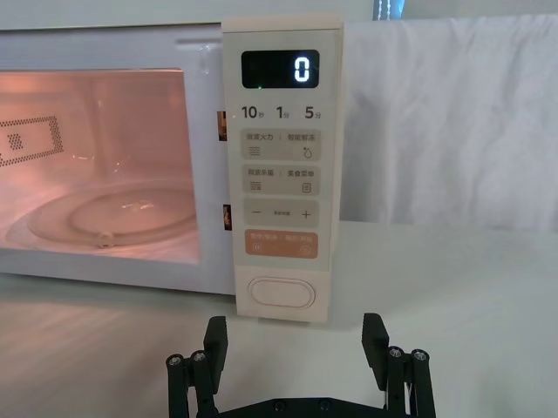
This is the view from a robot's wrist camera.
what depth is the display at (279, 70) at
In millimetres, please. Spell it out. two hundred thirty millimetres
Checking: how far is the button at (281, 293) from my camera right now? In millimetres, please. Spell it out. two hundred ninety-two millimetres
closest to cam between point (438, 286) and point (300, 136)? point (300, 136)
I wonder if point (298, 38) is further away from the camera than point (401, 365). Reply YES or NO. YES
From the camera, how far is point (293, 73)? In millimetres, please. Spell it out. two hundred twenty-nine millimetres
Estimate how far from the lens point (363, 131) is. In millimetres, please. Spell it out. five hundred eighty-three millimetres
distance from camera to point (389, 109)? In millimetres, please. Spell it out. five hundred sixty-three millimetres
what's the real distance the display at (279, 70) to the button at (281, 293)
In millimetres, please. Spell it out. one hundred seventy-six millimetres
